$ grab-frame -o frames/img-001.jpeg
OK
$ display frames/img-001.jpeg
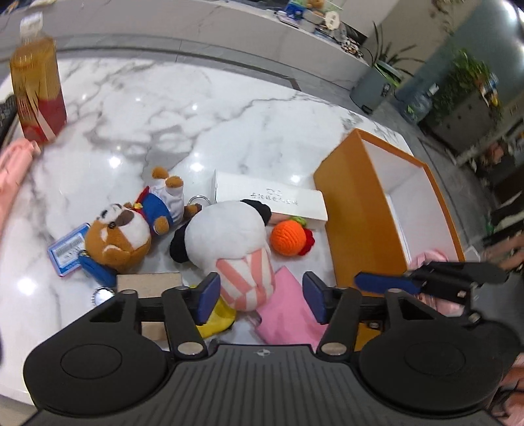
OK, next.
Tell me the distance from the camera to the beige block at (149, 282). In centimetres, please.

Around 18.2 centimetres.

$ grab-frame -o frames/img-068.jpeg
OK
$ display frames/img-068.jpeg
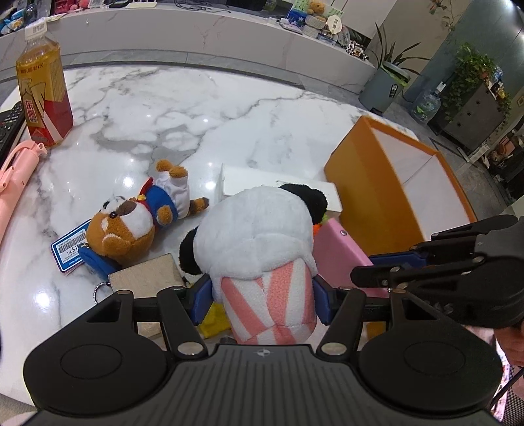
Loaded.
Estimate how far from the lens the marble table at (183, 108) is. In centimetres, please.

It's roughly 35.0 centimetres from the lens.

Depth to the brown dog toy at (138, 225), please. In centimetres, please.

Estimated at 18.1 centimetres.

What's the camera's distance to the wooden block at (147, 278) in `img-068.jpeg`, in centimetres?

Roughly 17.0 centimetres from the viewpoint.

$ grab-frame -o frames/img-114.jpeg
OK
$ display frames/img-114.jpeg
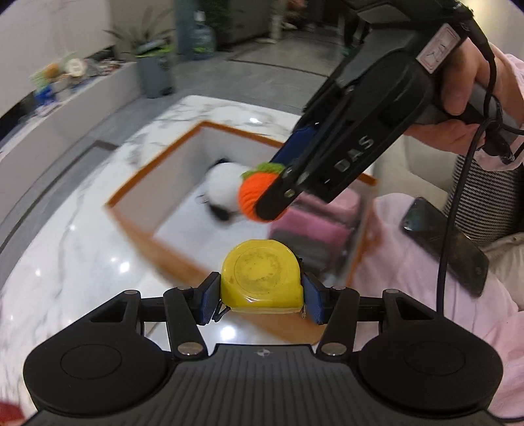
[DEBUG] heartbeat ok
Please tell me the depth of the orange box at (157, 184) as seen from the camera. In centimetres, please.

Close to 35.0 centimetres.

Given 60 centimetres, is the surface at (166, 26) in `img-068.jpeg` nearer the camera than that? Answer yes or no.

no

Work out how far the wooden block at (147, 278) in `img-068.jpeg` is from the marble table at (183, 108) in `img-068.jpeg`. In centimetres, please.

Just about 29.0 centimetres.

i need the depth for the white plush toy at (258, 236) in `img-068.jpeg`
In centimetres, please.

Somewhere near 12.4 centimetres.

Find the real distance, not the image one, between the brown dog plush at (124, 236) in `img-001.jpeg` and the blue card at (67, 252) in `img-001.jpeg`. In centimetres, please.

I get 8.8 centimetres.

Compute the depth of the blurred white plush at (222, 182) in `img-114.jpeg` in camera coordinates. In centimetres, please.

About 35.4 centimetres.

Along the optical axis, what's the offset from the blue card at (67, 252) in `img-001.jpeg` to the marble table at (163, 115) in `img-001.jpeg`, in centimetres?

by 13.8 centimetres

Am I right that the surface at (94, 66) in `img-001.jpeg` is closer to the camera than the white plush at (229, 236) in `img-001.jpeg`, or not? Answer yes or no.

no

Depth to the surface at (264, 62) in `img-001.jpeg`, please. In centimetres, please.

Depth: 139.8 centimetres.

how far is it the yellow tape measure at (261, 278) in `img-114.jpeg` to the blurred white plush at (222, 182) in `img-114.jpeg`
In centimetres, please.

It's about 24.3 centimetres.

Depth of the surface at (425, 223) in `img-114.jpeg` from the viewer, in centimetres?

Around 38.2 centimetres.

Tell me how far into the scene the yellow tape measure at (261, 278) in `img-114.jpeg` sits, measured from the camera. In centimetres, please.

Estimated at 13.4 centimetres.

